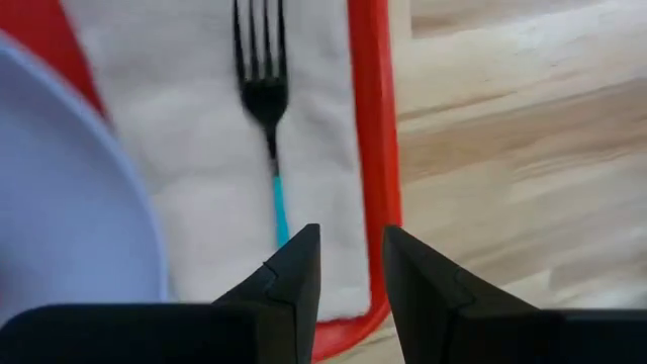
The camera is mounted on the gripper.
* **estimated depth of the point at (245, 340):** 38 mm
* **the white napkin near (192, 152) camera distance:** 174 mm
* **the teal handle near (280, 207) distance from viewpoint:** 200 mm
